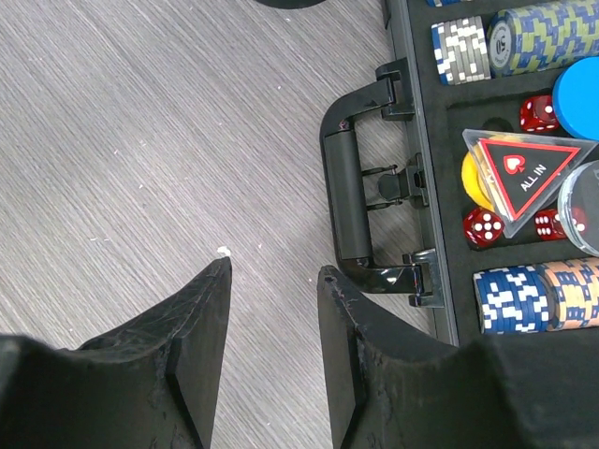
farthest of the spot at 540,218 and the spot at 448,399 - The spot at 540,218
nearer item, the spot at 179,407 vs the spot at 576,72 - The spot at 179,407
camera-nearest of the spot at 336,72 and the spot at 418,189 - The spot at 418,189
distance camera to the spot at 201,255 - 30.6 cm
d(the spot at 336,72, the spot at 540,218) - 17.3 cm
